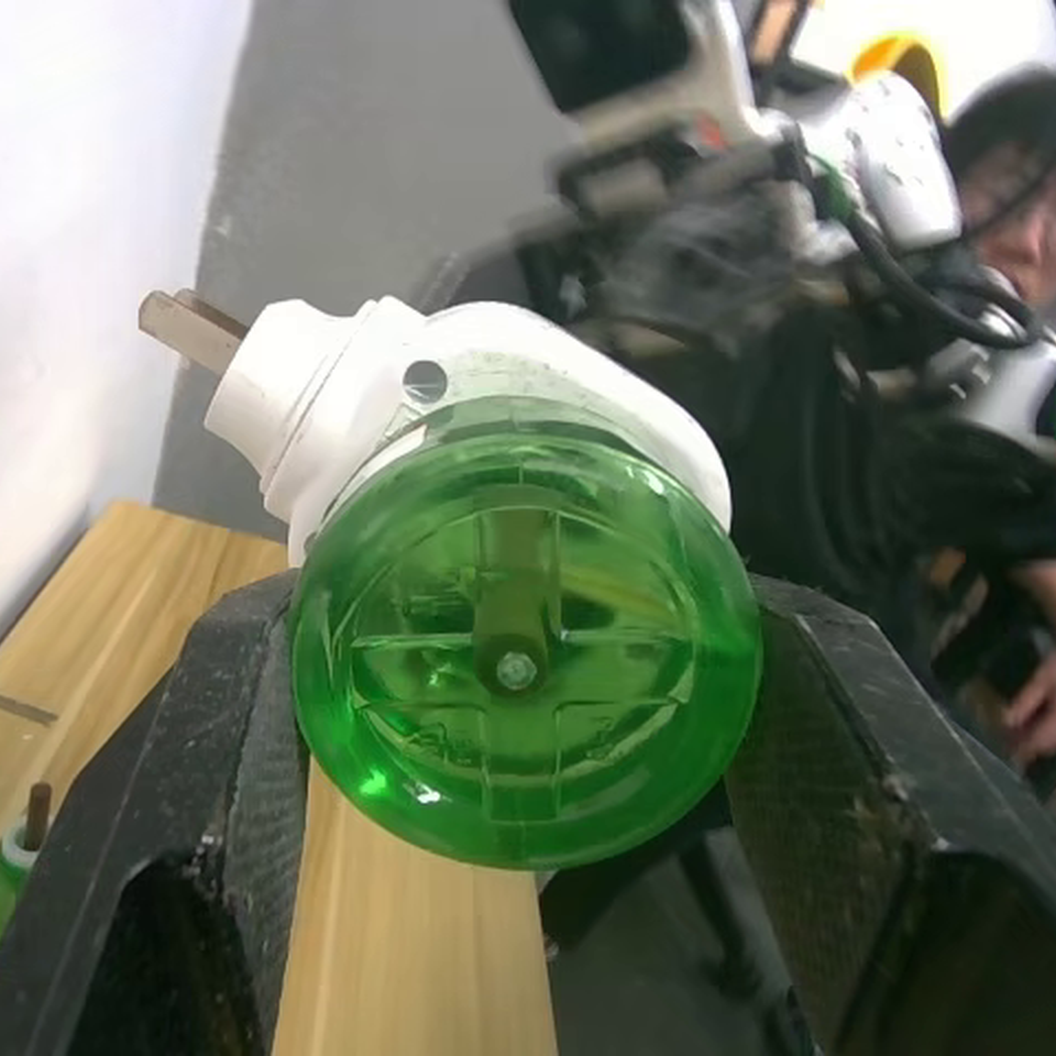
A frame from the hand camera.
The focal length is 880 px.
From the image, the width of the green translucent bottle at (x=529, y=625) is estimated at 4 centimetres.
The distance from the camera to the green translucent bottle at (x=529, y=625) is 8 centimetres.
